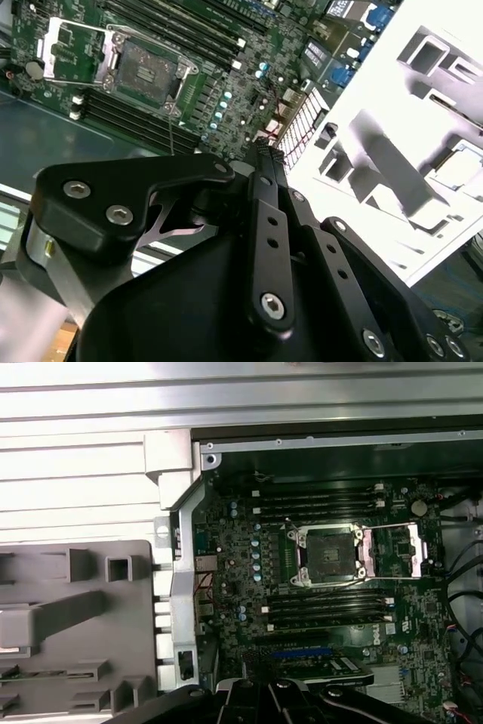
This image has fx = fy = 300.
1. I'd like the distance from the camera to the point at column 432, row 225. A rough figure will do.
0.27 meters
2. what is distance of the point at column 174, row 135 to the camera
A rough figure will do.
0.37 meters
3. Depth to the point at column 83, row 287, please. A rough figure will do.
0.06 meters
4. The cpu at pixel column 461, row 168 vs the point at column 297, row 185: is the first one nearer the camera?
No
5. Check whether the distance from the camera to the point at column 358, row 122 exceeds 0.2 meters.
Yes
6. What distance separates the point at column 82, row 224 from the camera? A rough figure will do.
0.07 meters
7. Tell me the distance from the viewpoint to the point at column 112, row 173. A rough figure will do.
0.08 meters
